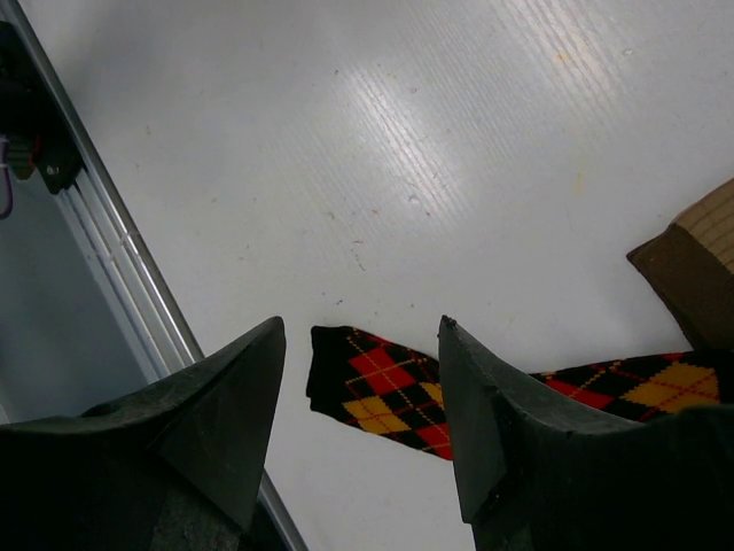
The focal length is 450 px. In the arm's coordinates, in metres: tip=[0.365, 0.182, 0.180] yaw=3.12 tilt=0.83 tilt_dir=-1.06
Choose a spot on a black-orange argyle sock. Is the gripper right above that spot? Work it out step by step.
Black-orange argyle sock: pixel (371, 383)
Going straight down, the gripper lands at: (495, 260)
Error right in the picture ≈ -0.089 m
Error up in the picture ≈ -0.102 m
Picture right, in the arm's axes = (cos(yaw), sin(yaw)) = (cos(3.12), sin(3.12)) = (-1.000, 0.022)
Picture up, in the arm's axes = (-sin(yaw), cos(yaw)) = (-0.022, -1.000)
Move = error right × picture right + error up × picture up = -0.089 × (-1.000, 0.022) + (-0.102) × (-0.022, -1.000) = (0.091, 0.100) m
New position = tip + move = (0.365, 0.182) + (0.091, 0.100) = (0.456, 0.282) m
Distance to move = √(0.091² + 0.100²) = 0.135 m
Lined up (within 0.02 m)? 0.135 ≥ 0.02, so no
